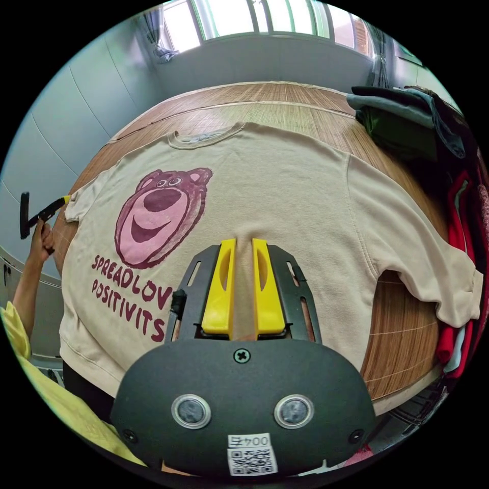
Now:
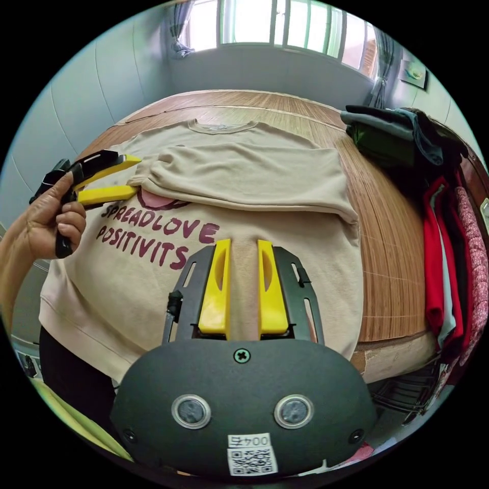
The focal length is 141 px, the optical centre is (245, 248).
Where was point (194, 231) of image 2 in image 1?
[169, 297]
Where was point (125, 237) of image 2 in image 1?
[114, 294]
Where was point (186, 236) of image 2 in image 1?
[162, 303]
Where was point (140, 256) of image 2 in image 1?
[128, 318]
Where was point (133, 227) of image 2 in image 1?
[118, 284]
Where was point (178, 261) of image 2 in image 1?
[158, 329]
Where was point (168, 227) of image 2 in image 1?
[146, 289]
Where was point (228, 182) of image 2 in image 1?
[204, 223]
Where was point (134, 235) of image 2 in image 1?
[121, 294]
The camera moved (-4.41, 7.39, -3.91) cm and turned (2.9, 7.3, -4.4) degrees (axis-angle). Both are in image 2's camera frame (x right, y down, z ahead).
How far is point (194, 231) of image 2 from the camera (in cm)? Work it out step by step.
Same point in image 1: (169, 297)
Lens distortion: too large to triangulate
Depth ≈ 16.2 cm
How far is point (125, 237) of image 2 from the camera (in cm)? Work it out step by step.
Same point in image 1: (114, 294)
Lens distortion: too large to triangulate
Depth ≈ 15.6 cm
